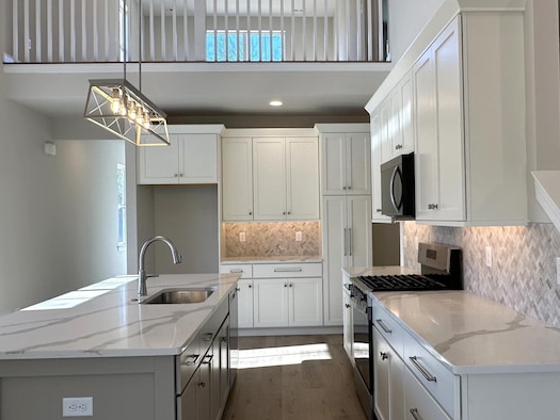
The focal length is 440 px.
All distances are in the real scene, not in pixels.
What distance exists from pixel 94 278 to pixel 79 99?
343cm

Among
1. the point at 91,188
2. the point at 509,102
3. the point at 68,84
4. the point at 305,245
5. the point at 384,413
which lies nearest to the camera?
the point at 509,102

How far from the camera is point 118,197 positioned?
8.29 metres

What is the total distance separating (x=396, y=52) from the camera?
15.0 feet

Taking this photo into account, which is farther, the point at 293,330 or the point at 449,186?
the point at 293,330

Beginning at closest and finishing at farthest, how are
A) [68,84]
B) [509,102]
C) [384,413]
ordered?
1. [509,102]
2. [384,413]
3. [68,84]

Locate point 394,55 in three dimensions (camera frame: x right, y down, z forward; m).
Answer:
(1.22, -1.65, 4.66)

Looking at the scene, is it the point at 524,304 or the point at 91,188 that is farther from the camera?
the point at 91,188

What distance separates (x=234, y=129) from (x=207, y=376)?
3.46 metres

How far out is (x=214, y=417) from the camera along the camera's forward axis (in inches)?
105

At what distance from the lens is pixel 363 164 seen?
5.17 metres

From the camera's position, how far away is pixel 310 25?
25.3 ft

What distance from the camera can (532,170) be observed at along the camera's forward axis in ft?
6.23

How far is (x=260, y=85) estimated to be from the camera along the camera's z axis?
473cm

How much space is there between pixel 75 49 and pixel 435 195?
170 inches

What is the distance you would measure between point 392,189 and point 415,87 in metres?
0.63

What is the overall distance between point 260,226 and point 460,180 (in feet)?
12.6

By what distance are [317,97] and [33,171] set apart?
11.0 ft

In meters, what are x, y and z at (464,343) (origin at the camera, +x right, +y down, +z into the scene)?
(0.70, 0.51, 1.66)

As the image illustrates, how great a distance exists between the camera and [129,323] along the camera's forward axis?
7.09ft

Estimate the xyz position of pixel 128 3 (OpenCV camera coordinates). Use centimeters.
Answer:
(-247, -338, 736)

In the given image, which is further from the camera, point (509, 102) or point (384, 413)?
point (384, 413)

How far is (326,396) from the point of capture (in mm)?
3434
